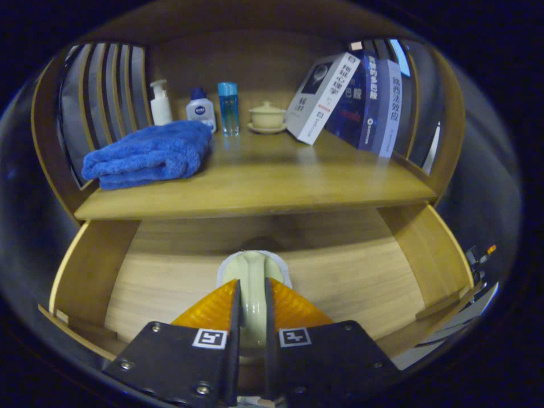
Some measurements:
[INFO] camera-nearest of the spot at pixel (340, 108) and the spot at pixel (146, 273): The spot at pixel (146, 273).
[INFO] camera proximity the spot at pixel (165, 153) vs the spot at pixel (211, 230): The spot at pixel (165, 153).
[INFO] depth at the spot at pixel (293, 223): 12 in.
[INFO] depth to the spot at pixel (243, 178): 8 in.
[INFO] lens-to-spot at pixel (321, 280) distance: 9 in.
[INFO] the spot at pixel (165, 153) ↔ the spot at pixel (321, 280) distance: 10 in.
